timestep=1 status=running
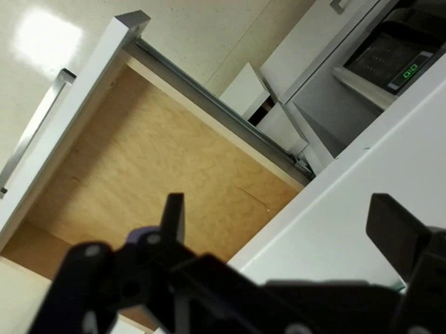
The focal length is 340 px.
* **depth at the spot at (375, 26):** 27.4 inches
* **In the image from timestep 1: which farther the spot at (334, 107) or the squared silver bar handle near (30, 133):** the spot at (334, 107)
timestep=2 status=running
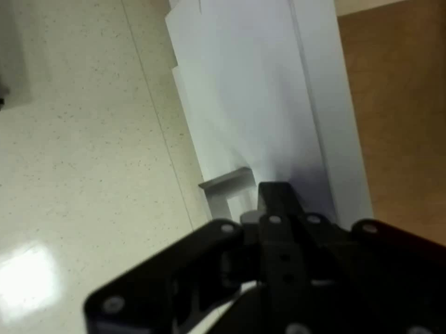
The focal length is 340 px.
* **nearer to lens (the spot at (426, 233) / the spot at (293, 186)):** the spot at (293, 186)
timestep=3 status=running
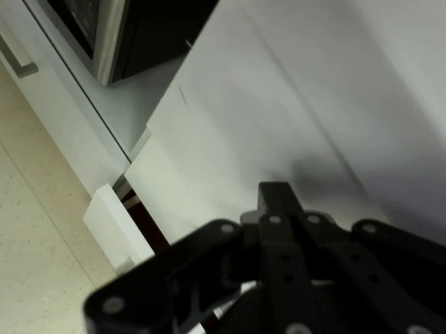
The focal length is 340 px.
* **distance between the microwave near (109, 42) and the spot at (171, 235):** 10.3 inches
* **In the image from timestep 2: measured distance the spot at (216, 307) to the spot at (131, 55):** 34.5 inches
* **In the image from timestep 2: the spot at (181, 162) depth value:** 38.1 inches
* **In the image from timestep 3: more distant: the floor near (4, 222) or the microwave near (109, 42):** the floor
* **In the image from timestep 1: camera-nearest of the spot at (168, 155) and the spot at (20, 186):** the spot at (20, 186)
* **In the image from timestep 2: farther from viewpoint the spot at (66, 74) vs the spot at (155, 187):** the spot at (155, 187)
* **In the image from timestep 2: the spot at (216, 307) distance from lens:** 4.5 inches
